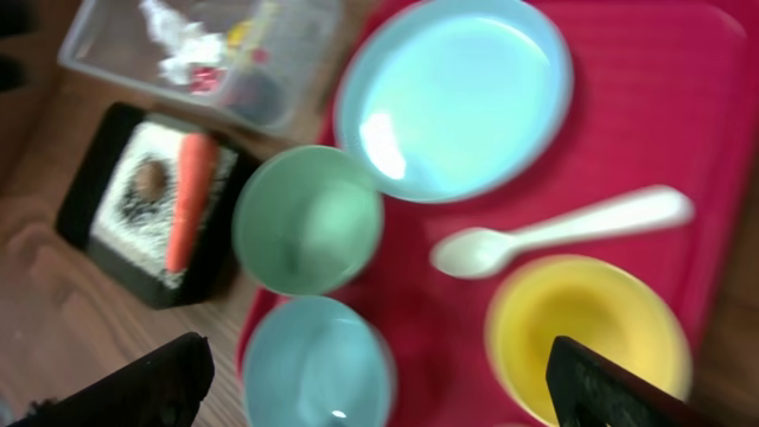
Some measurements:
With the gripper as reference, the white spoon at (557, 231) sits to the right.
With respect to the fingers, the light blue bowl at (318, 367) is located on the left.
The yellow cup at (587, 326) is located 193 mm from the end effector's fingertips.
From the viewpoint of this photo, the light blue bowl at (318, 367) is 316 mm away.
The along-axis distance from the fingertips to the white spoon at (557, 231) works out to 157 mm.
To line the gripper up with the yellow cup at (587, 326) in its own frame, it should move 129 mm right and 89 mm down.
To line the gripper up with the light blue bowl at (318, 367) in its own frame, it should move 48 mm left and 175 mm down.
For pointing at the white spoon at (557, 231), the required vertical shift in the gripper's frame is down.
